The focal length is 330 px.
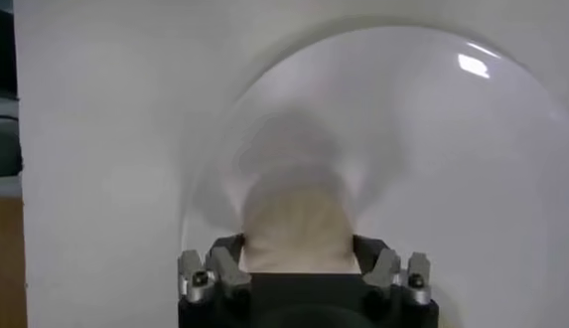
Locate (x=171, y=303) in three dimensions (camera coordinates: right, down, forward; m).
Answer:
(-0.085, 0.105, 0.241)

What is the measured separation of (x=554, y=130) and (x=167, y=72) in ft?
1.000

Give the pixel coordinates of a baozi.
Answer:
(297, 230)

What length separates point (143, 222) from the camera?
0.800ft

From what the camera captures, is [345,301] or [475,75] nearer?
[345,301]

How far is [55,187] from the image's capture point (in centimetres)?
24.1

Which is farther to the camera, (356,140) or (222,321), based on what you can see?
(356,140)

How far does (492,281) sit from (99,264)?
311 millimetres

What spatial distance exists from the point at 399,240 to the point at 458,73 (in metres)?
0.138

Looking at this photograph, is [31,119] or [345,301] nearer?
[345,301]

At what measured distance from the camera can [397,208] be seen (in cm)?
26.2

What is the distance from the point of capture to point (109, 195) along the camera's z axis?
243mm

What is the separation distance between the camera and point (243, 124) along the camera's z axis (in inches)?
9.34

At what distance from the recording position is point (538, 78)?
27.7 cm

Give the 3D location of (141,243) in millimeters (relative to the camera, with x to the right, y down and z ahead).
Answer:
(-108, 59, 243)

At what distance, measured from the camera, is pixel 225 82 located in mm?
257

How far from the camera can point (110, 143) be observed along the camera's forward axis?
246mm

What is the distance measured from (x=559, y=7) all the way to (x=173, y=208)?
0.367 metres
